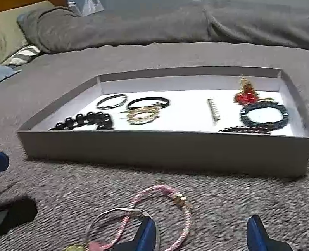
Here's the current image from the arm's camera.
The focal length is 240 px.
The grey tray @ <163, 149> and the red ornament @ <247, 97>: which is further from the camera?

red ornament

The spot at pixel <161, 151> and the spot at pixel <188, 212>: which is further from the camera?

spot at pixel <161, 151>

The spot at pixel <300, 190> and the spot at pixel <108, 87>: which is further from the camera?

spot at pixel <108, 87>

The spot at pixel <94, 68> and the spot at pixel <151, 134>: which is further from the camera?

spot at pixel <94, 68>

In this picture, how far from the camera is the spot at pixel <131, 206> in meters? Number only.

0.161

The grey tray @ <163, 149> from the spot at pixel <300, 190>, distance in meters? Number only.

0.107

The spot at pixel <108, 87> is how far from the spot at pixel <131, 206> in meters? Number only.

0.272

